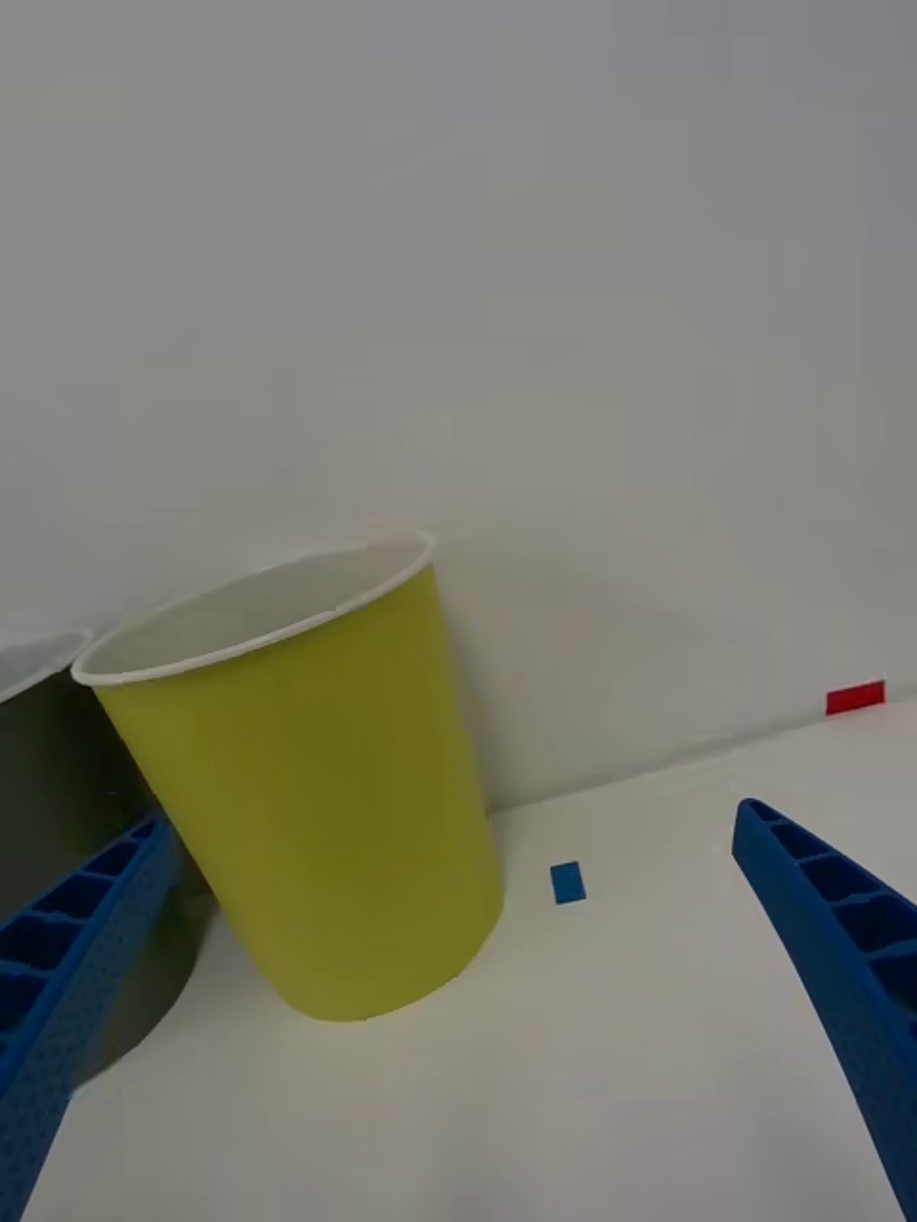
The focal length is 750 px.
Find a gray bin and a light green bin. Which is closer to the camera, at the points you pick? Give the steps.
Gray bin: at (50, 755), depth: about 39.7 cm
Light green bin: at (316, 802), depth: about 36.0 cm
Compare the depths: 36.0 < 39.7
Answer: light green bin
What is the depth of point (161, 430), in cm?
48.2
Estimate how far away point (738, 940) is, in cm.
39.5
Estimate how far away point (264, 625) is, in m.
0.512
